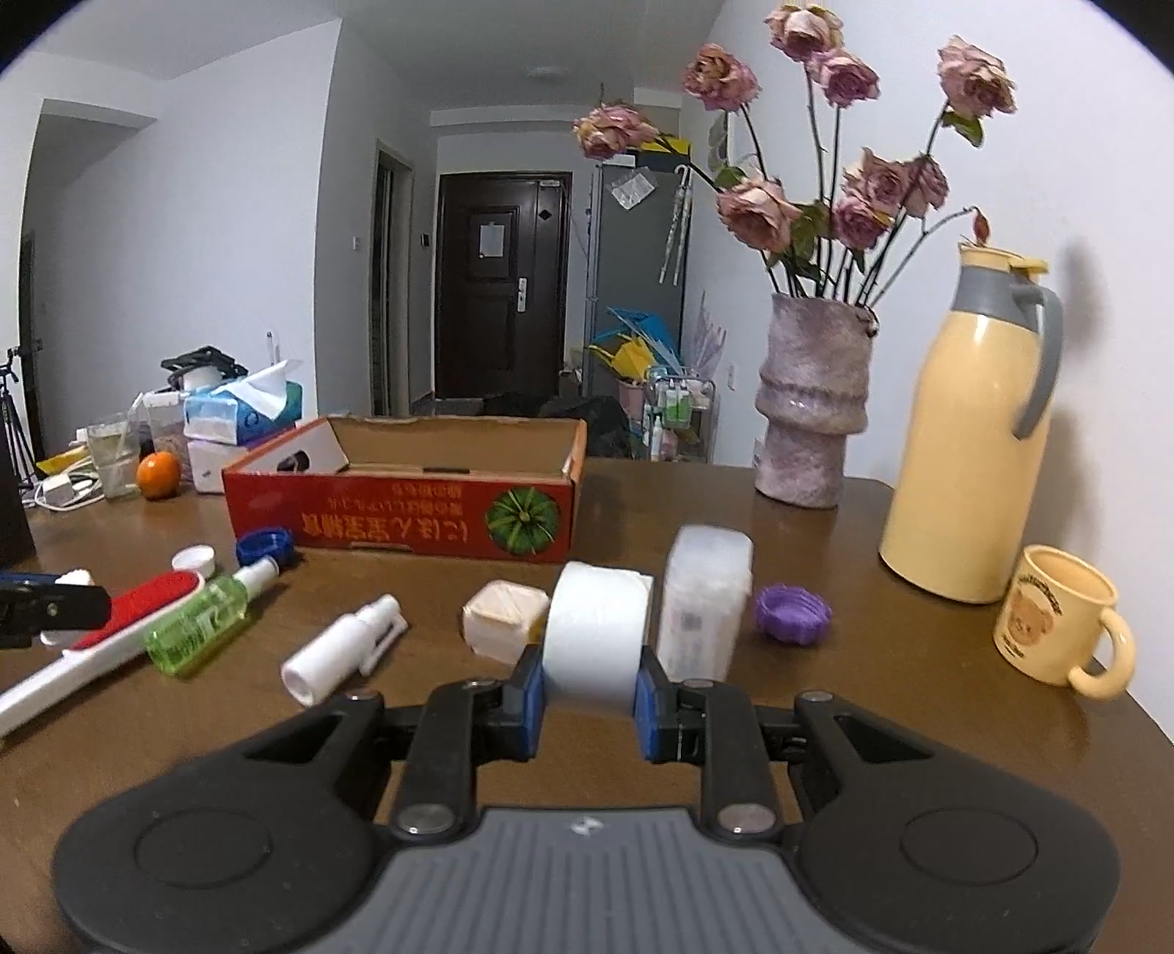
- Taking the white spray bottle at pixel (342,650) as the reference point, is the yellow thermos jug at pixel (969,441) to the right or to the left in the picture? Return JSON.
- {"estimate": "right"}
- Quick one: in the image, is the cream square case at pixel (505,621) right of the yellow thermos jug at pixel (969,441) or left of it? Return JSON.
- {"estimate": "left"}
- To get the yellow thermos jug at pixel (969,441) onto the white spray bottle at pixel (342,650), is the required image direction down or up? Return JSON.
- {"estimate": "down"}
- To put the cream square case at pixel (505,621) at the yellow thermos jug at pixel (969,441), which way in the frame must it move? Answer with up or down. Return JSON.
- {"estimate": "up"}
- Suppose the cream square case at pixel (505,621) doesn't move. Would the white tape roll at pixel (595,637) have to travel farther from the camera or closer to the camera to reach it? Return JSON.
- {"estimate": "farther"}
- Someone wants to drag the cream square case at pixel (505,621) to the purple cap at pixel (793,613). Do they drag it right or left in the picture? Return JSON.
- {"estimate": "right"}
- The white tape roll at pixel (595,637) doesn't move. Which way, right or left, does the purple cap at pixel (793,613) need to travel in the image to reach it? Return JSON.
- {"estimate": "left"}
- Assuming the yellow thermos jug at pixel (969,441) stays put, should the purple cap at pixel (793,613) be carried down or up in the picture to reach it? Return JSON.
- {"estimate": "up"}
